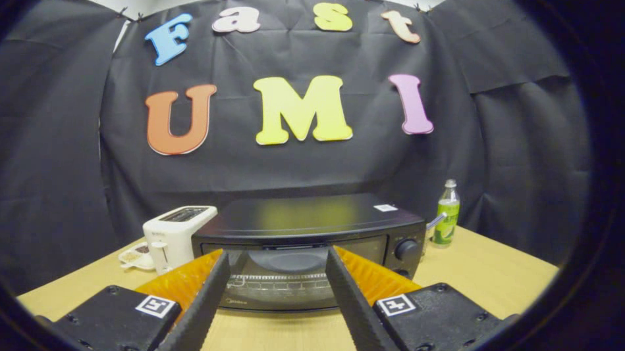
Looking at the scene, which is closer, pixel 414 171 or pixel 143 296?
pixel 143 296

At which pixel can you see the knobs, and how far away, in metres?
[407, 250], 0.254 metres

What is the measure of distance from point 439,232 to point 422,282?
18.5 centimetres

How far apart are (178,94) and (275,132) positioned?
1.547ft

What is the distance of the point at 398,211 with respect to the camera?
317mm

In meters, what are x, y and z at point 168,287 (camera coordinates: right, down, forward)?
(-0.070, 0.068, 0.077)

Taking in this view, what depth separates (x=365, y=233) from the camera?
0.829ft

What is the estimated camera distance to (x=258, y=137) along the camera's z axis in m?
0.745

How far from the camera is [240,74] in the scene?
30.00 inches

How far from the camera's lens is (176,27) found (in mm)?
719

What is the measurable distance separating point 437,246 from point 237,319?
1.587 ft

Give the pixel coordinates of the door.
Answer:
[278, 282]

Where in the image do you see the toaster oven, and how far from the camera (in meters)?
(313, 243), 0.241 meters

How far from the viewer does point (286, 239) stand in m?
0.236

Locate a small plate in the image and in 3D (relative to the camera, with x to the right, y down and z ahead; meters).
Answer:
[136, 256], at (-0.458, 0.260, 0.395)

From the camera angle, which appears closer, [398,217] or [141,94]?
[398,217]

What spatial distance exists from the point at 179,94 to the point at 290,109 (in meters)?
0.481

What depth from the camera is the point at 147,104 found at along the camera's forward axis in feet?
2.246

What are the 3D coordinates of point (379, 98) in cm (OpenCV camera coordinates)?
(29.0, -36.6, 82.7)

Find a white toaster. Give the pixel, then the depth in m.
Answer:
(174,235), 0.335 m

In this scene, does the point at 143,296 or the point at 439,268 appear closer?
the point at 143,296

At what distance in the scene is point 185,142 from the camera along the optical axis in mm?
699

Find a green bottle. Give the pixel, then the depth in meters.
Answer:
[449, 222], 0.453 meters
